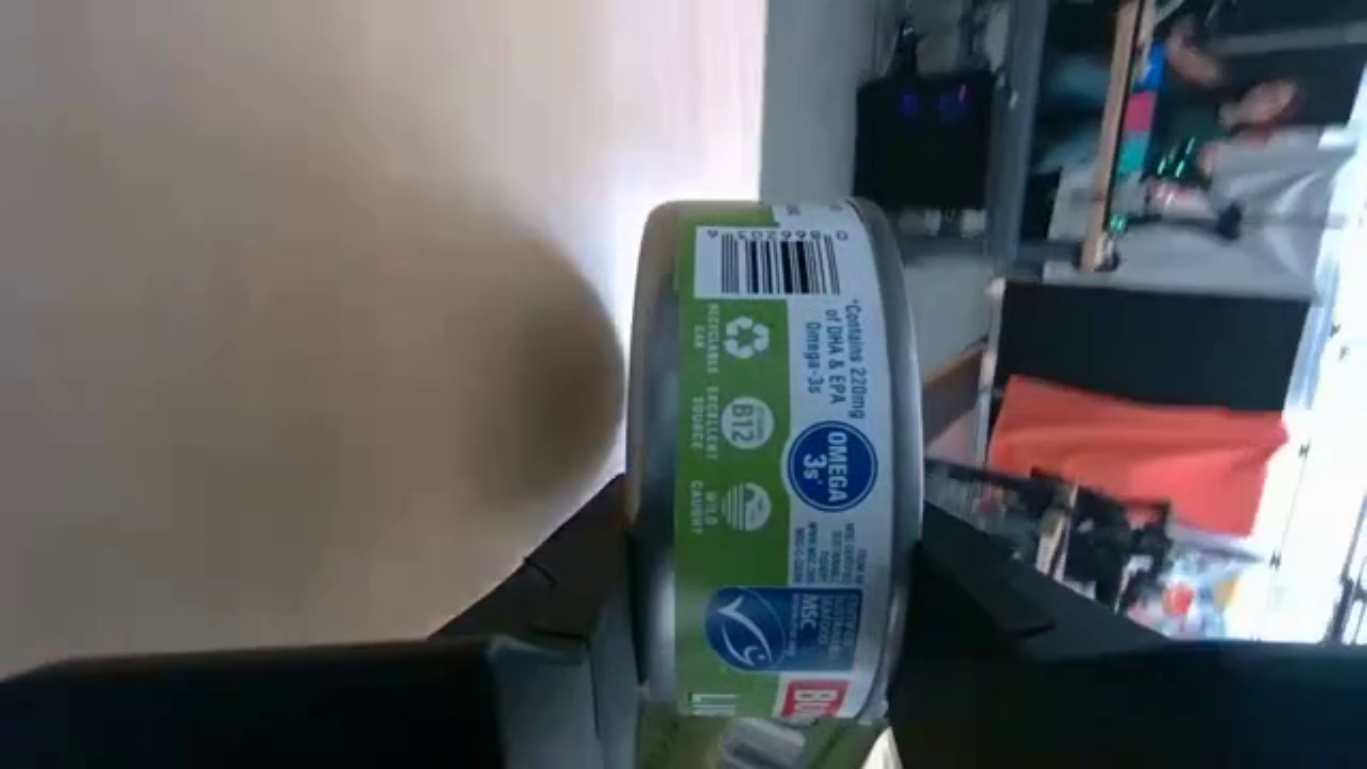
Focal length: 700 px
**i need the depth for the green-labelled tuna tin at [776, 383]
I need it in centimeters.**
From the lens, the green-labelled tuna tin at [776, 383] is about 7.9 centimeters away.

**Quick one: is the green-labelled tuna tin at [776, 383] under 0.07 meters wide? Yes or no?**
Yes

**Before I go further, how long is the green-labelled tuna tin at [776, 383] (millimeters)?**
The real-world length of the green-labelled tuna tin at [776, 383] comes to approximately 65 millimeters.

